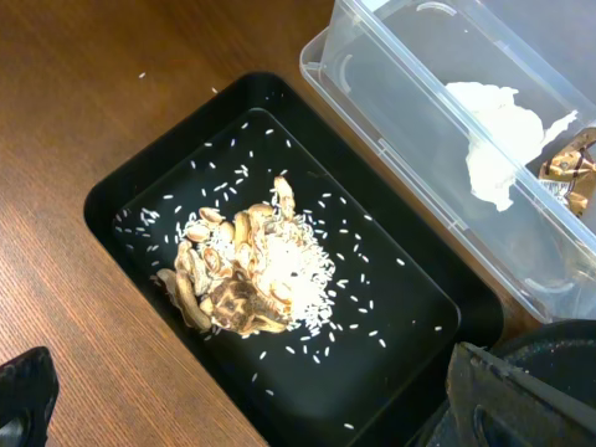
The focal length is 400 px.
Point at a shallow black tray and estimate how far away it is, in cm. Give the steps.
Location: (371, 389)
Endpoints: (159, 139), (428, 416)
Size in the image = √((428 − 159)² + (416 − 139)²) = 386 px
True size ≈ 28.9 cm
Distance from the camera = focal length × true size ÷ size in the image = 400 × 28.9 ÷ 386 = 29.9 cm
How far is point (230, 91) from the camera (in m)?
0.319
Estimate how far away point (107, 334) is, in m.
0.302
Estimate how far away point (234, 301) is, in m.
0.284
